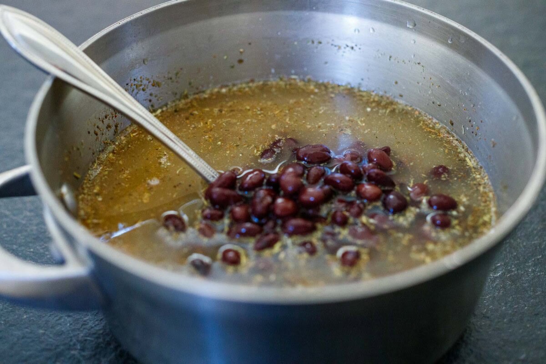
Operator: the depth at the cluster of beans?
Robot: approximately 0.303 m
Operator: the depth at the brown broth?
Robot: approximately 0.352 m
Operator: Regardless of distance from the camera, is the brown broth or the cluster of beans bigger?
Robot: the brown broth
